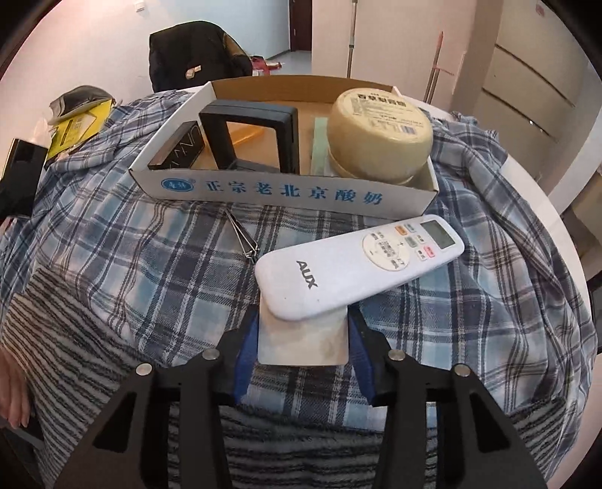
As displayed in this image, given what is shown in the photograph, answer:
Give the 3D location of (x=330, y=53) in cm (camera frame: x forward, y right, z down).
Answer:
(104.2, 19.2, -123.9)

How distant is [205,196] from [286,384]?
14.6cm

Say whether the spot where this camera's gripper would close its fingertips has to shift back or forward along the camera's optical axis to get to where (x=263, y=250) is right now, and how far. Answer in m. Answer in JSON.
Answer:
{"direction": "forward", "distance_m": 0.025}

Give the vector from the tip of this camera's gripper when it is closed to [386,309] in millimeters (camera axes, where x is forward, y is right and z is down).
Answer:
(3, 52, -1)

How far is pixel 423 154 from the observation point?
0.388 ft

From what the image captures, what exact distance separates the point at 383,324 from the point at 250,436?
0.097 meters

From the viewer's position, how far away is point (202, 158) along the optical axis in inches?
7.93

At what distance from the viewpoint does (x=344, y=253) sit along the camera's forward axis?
0.123m

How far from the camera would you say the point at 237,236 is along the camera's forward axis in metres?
0.159

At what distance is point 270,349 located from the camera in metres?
0.109

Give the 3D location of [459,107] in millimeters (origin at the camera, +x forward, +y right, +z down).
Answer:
(847, 871, -788)

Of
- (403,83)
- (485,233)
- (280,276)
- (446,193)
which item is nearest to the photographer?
(280,276)

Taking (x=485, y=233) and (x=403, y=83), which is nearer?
(x=485, y=233)

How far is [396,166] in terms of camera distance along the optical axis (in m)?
0.123

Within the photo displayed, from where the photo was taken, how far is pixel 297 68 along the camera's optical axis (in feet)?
7.780

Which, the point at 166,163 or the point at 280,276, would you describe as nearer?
the point at 280,276

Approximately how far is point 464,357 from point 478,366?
0.62 inches

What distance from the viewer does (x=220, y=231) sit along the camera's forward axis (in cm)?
16.3

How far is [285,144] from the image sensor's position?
134mm

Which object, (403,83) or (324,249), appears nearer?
(324,249)

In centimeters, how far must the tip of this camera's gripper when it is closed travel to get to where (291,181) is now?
8.3

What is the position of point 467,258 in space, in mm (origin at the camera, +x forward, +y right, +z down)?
(146, 131, 6)

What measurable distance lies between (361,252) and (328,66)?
1.567 meters

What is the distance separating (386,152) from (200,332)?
6.01 inches

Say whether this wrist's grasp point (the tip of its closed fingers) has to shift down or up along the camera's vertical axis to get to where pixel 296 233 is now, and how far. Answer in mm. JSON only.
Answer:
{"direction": "up", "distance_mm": 49}

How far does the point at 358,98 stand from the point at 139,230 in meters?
0.200

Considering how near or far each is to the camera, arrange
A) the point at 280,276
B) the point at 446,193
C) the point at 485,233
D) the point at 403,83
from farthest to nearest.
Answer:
the point at 403,83 → the point at 446,193 → the point at 485,233 → the point at 280,276
